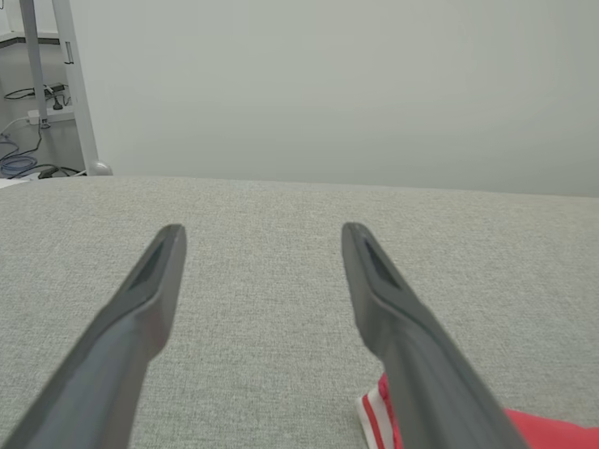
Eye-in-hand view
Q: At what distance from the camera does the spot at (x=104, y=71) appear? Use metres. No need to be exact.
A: 0.60 metres
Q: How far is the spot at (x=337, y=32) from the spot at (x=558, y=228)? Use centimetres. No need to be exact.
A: 38 centimetres
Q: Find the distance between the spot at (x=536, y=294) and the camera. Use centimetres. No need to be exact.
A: 32 centimetres
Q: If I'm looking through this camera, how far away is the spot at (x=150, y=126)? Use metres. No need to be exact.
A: 0.66 metres
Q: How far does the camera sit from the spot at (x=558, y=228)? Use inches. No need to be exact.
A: 16 inches
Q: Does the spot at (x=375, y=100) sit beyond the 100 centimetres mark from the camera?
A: no
